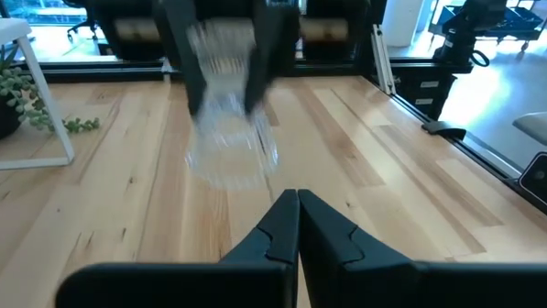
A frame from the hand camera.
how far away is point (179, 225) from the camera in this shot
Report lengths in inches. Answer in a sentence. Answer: The depth of point (179, 225) is 10.8 in.
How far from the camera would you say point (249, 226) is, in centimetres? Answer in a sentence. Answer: Point (249, 226) lies at roughly 27.8 cm from the camera.
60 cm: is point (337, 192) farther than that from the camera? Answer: No.
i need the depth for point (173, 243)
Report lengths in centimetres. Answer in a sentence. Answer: The estimated depth of point (173, 243) from the camera is 25.7 cm.
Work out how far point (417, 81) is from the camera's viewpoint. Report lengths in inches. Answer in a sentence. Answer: From the lens, point (417, 81) is about 27.1 in away.
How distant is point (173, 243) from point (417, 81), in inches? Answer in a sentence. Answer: Measured in 3D, the distance from point (417, 81) to point (173, 243) is 25.7 in.
